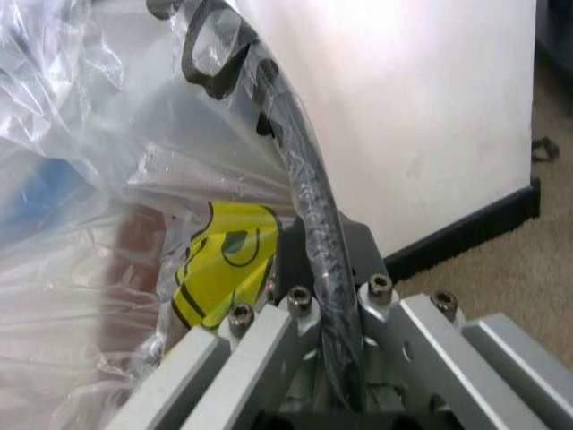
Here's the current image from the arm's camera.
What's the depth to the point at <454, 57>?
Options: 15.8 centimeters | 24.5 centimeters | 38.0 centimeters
38.0 centimeters
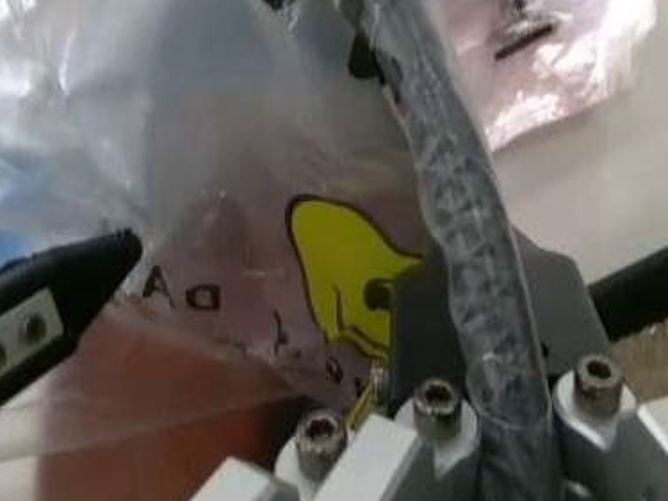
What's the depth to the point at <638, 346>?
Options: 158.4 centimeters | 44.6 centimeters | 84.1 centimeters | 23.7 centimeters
44.6 centimeters
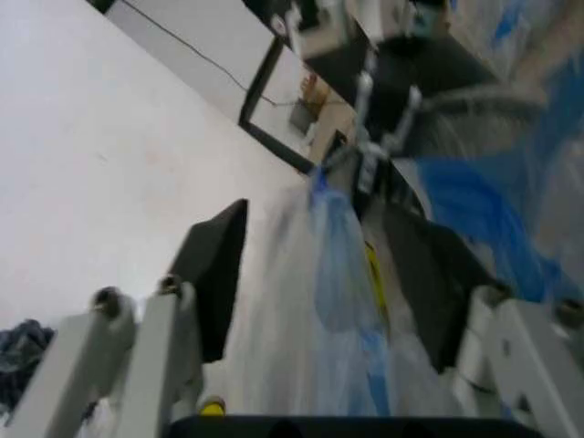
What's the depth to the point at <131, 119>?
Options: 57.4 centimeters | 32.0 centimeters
57.4 centimeters
